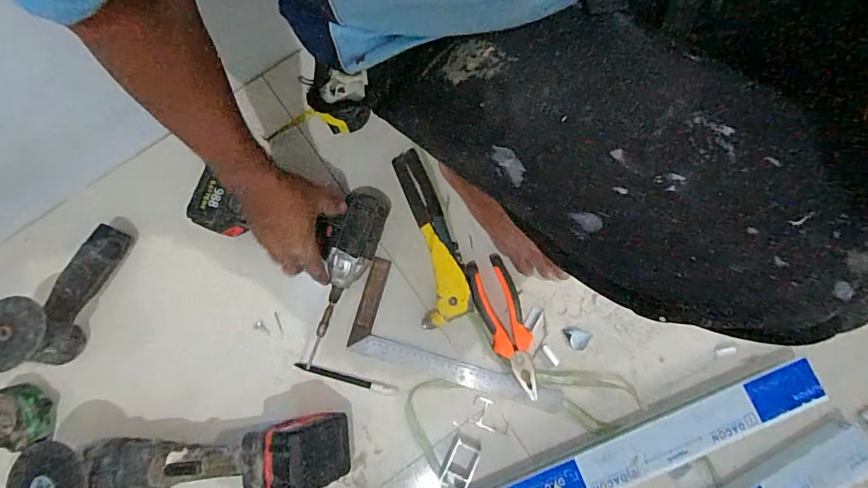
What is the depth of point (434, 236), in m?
0.646
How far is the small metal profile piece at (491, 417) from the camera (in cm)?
62.6
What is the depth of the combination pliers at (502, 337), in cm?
63.0
